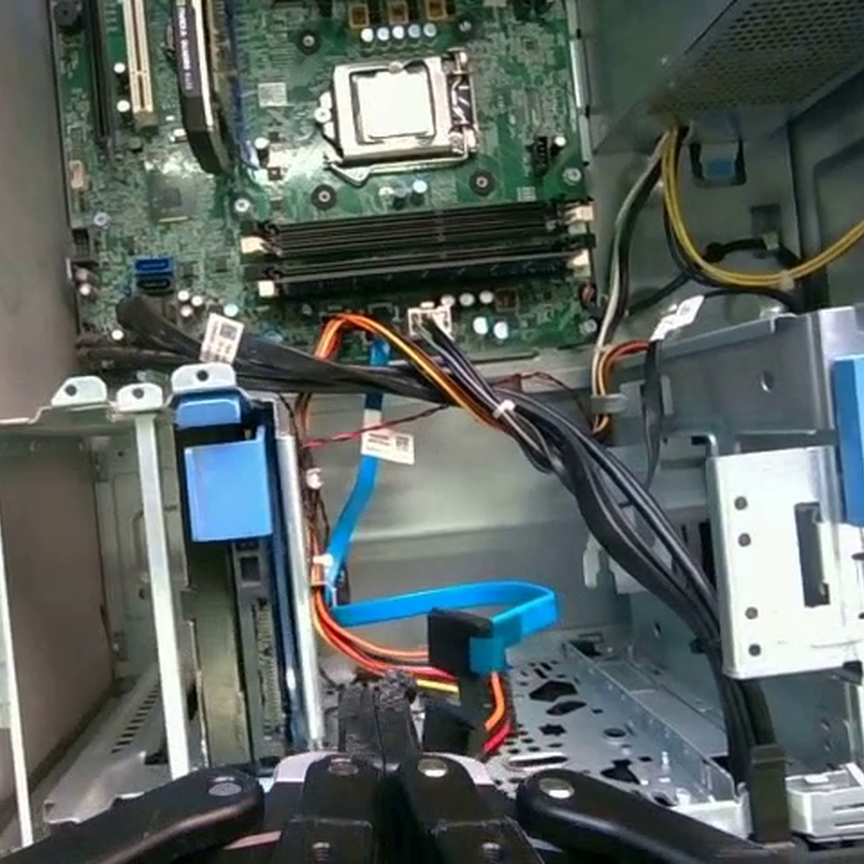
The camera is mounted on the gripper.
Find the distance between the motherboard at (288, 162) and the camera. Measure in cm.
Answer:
About 33.5 cm.
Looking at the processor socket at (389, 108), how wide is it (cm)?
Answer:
Maybe 4.7 cm.
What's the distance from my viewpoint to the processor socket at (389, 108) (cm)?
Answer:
33.1 cm.
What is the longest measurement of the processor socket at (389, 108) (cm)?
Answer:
I make the processor socket at (389, 108) about 7.3 cm.
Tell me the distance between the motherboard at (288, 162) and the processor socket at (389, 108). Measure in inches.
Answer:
approx 2.1 in
